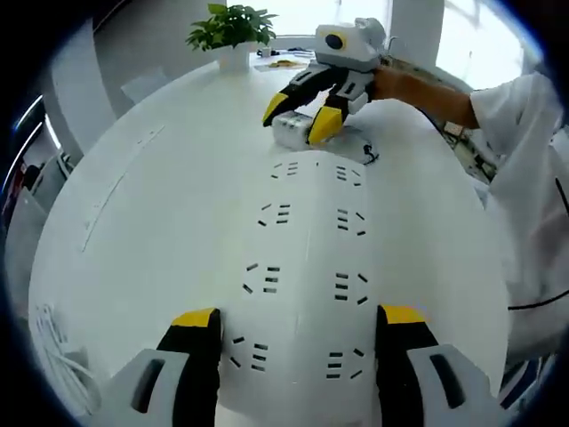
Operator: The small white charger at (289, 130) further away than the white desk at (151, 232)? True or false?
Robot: true
